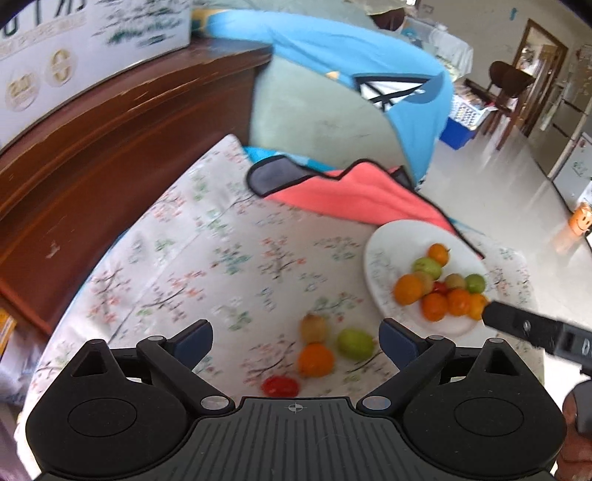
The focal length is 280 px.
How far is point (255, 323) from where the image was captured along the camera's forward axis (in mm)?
251

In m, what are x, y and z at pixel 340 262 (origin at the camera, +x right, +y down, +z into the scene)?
(0.050, 0.007, 0.316)

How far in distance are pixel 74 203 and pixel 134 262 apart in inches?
3.61

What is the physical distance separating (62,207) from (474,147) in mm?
2297

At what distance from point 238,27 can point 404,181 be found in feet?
1.258

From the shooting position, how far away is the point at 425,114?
13.31 inches

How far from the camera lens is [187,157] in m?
0.317

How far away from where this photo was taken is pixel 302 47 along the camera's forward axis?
332mm

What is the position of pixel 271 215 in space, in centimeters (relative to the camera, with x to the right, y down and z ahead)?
(-3.2, -5.1, 34.8)

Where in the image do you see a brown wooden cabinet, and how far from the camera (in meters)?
(111, 155), 0.198 meters

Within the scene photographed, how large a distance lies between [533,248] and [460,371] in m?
1.504

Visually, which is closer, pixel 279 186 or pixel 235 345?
pixel 235 345

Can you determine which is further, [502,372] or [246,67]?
[246,67]

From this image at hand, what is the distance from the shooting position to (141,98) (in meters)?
0.184

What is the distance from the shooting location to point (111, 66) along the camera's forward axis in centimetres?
17.1

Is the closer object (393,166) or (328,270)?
(328,270)

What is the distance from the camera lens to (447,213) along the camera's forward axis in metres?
1.001

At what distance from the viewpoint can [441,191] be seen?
110.3 centimetres

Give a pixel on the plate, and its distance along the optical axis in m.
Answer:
(385, 252), 0.326 m
